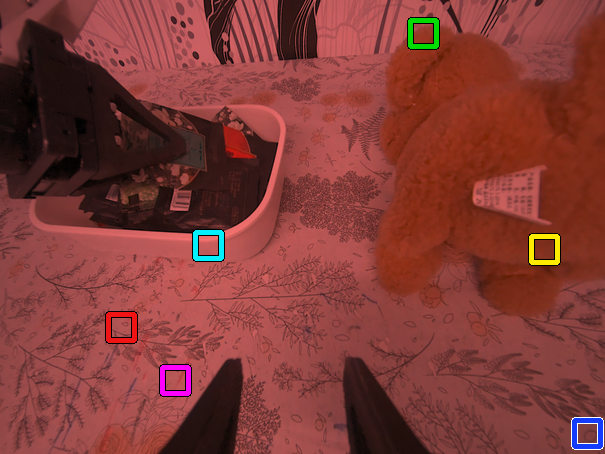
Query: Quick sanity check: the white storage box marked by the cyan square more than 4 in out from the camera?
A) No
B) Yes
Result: B) Yes
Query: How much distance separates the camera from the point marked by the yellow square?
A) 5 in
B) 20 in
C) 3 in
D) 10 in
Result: A) 5 in
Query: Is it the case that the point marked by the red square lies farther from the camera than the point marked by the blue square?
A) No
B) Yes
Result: B) Yes
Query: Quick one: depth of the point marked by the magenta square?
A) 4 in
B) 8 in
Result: B) 8 in
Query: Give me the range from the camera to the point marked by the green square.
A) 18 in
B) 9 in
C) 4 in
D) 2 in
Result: B) 9 in
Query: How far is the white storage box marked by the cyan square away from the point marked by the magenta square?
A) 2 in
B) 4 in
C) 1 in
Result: B) 4 in
